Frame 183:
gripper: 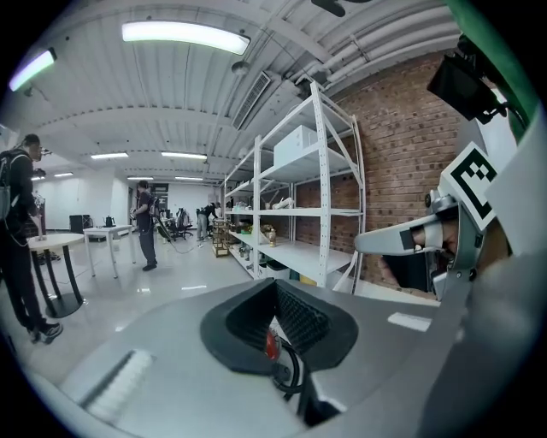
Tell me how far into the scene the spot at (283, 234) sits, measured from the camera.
2.12 m.
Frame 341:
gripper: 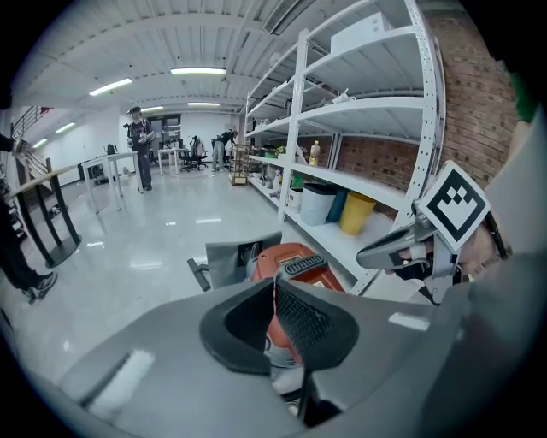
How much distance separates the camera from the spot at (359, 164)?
1.10 m.
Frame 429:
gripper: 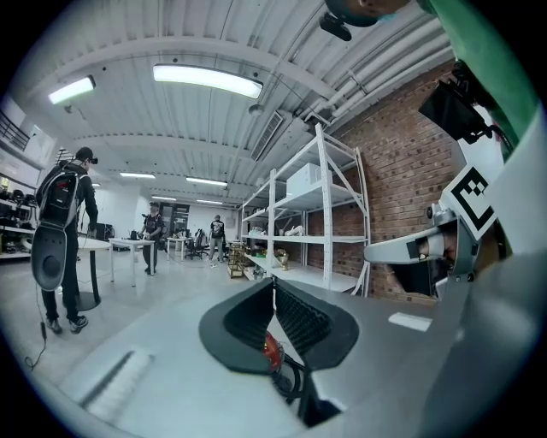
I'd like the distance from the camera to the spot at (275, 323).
1.22 m.
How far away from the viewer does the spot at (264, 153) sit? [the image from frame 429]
2.45 m.
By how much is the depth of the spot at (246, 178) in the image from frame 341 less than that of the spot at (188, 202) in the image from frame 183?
2.94 m.
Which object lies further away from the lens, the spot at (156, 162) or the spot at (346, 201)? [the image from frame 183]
The spot at (156, 162).
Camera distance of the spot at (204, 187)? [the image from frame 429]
4.93 m.
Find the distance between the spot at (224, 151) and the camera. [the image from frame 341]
3.76 m.
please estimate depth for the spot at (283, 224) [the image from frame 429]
2.63 m.
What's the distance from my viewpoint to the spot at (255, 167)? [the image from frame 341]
2.60 m.
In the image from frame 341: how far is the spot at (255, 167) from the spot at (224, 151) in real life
1.95 m.
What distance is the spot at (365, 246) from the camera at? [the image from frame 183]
0.13 m.
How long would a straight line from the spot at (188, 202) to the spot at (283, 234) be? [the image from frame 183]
5.45 m.
